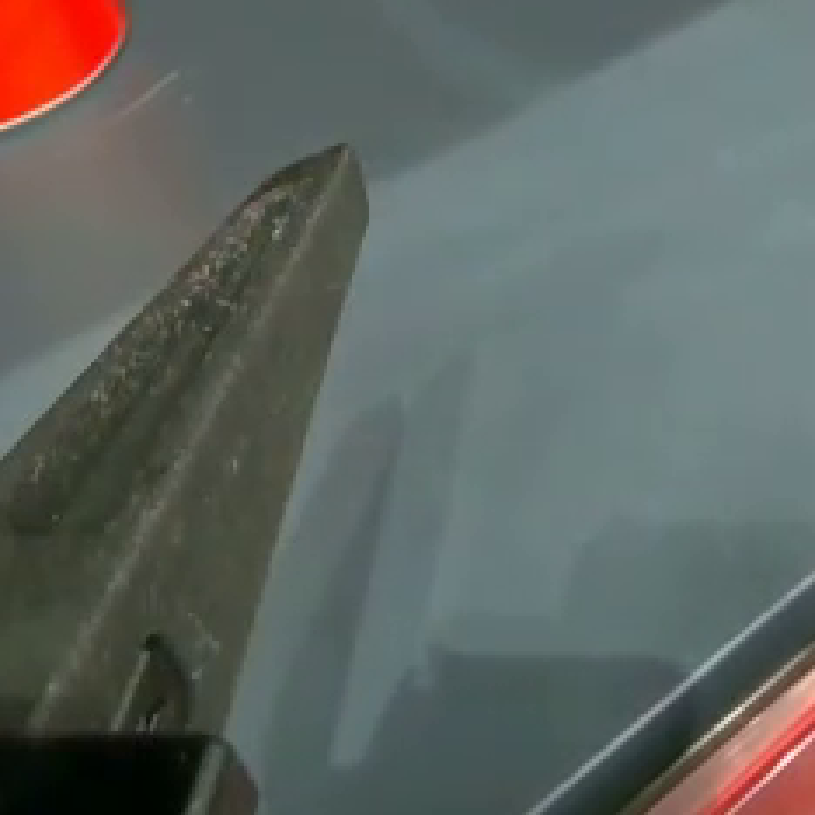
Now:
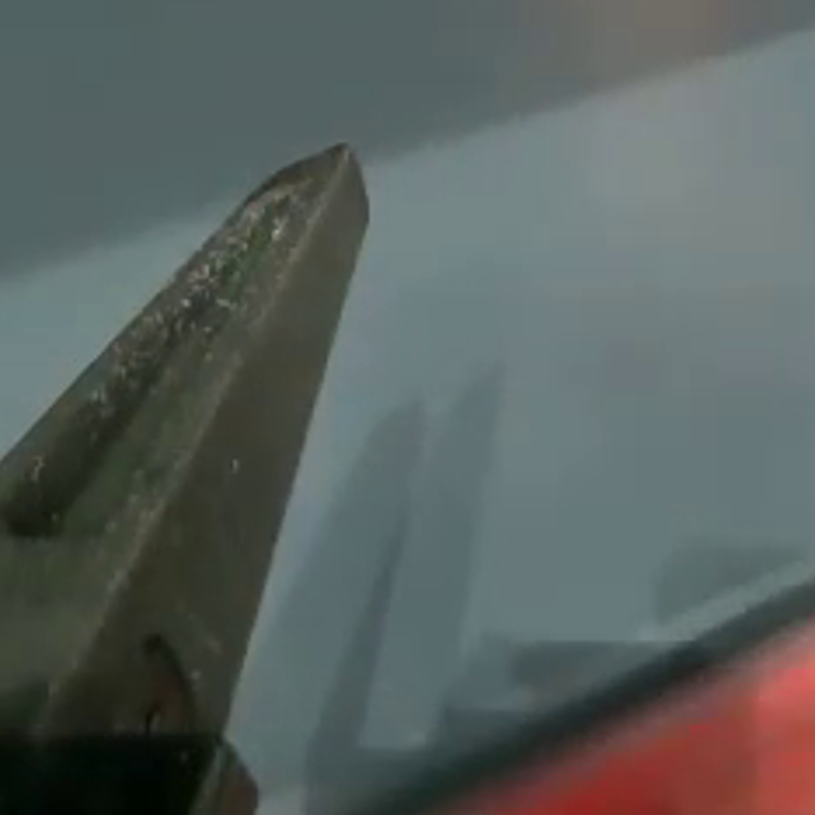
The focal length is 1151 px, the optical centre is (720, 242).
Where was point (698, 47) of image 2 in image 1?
[63, 309]
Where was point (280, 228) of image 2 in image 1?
on the gripper
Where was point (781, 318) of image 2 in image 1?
hidden
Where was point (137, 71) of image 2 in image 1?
out of view
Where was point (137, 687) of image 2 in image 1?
on the gripper
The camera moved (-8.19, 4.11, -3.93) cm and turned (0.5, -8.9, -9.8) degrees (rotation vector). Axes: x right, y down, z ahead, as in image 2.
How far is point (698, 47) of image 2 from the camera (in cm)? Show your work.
Match in image 1: (63, 309)
Lens distortion: small
With the camera's turn undone = (63, 309) rotated by (-0.5, 8.9, 9.8) degrees = (279, 224)
Parallax in x = 279 - 698 = -419 px
Pixels from centre = 279 - 720 = -441 px
Depth = (focal length * move right - pixels from centre * move ahead) / parallax = (1151 * (-8.19) - (-441) * (-3.93)) / (-419) = (-9426.69 - 1733.13) / (-419) = -11159.82 / (-419) = 26.6 cm
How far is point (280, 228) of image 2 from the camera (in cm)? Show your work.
Match in image 1: it moves with the camera, so can't triangulate
Depth ≈ 10.9 cm
